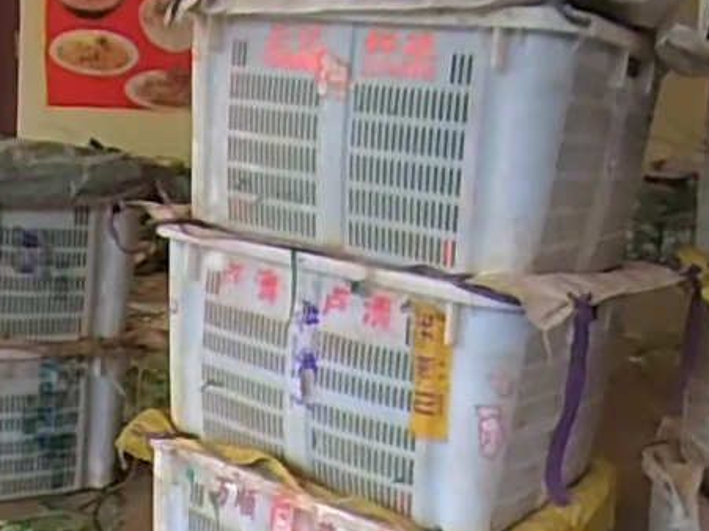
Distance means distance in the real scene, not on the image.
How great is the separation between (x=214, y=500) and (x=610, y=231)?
2.521 feet

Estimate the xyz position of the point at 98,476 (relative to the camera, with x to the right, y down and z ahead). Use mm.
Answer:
(-631, 521, 2226)

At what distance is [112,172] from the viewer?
2.125m

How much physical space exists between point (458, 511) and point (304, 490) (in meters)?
0.239

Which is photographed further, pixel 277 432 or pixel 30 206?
pixel 30 206

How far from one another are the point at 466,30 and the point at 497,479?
60.7cm

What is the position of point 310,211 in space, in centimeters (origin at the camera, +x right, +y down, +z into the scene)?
(-6.7, -8.3, 137.4)

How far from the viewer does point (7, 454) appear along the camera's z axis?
2088 mm

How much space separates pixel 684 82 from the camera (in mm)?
1473

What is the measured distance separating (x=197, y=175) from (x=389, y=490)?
2.072 feet

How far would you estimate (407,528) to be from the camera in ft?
4.051

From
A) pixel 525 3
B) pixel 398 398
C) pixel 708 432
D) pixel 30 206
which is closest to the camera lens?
pixel 525 3

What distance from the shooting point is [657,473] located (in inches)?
64.62

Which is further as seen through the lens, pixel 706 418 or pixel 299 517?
pixel 706 418

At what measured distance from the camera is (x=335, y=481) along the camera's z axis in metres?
1.328

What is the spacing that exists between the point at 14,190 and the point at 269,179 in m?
0.841

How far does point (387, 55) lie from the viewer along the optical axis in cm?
128.9

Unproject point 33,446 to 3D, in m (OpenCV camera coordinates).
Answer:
(-0.752, 0.426, 2.124)

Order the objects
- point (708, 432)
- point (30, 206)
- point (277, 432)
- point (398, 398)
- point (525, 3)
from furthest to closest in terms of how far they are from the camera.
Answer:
1. point (30, 206)
2. point (708, 432)
3. point (277, 432)
4. point (398, 398)
5. point (525, 3)

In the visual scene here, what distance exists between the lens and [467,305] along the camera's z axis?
115.9cm

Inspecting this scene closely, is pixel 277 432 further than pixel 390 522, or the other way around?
pixel 277 432

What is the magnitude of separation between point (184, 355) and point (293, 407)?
0.266m

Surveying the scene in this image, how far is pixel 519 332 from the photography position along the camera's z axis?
1.160 meters
